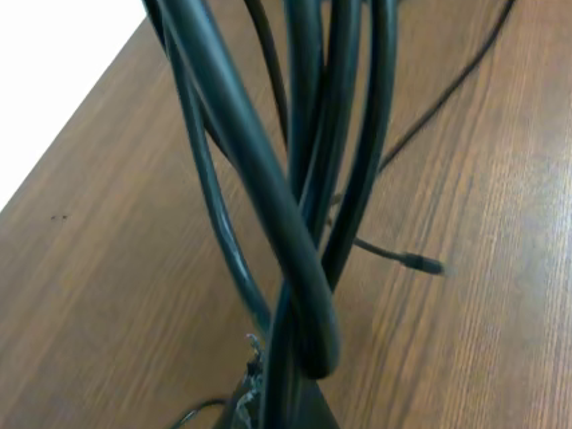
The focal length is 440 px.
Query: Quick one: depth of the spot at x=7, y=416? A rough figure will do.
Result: Approximately 12in
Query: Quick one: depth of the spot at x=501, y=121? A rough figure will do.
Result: Approximately 13in
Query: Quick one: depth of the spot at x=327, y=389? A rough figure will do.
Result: Approximately 11in
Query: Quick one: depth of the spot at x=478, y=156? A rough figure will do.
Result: Approximately 13in
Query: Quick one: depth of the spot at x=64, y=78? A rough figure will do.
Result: Approximately 19in
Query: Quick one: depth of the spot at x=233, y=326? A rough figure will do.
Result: Approximately 12in
